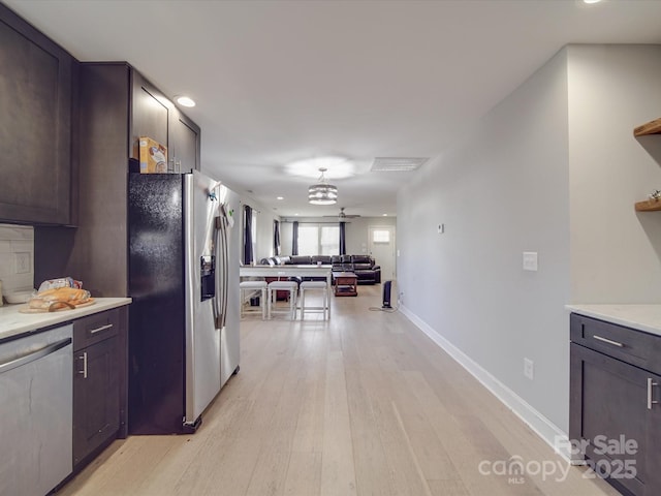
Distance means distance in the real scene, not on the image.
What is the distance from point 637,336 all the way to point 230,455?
2168 mm

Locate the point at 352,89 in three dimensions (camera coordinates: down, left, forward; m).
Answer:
(-1.21, -0.17, 2.32)

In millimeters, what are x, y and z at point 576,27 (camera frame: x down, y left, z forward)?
(-1204, -1345, 1667)

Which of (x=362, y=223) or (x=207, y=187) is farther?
(x=362, y=223)

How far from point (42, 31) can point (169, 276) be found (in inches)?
61.8

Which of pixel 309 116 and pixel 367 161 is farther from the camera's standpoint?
pixel 367 161

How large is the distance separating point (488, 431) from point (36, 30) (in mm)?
3656

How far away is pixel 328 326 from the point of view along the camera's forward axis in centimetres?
485

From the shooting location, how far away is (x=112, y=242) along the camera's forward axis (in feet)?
6.60

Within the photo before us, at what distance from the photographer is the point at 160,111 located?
239 centimetres

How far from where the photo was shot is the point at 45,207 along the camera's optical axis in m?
1.79

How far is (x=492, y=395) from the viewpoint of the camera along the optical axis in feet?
8.24

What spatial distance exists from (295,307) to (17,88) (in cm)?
441

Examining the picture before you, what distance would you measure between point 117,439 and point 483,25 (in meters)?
3.28

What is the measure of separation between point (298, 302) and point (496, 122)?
17.5 feet

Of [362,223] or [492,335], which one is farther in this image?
[362,223]

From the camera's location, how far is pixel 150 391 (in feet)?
6.52

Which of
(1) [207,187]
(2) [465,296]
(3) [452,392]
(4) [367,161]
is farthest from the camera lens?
(4) [367,161]

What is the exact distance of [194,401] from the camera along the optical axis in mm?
2021

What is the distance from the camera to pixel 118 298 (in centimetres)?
199

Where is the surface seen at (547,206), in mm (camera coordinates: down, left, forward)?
(-267, -1386, 1945)

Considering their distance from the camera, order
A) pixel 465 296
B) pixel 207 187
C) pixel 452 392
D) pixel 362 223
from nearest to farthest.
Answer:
pixel 207 187 → pixel 452 392 → pixel 465 296 → pixel 362 223

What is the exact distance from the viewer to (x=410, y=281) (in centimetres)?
525
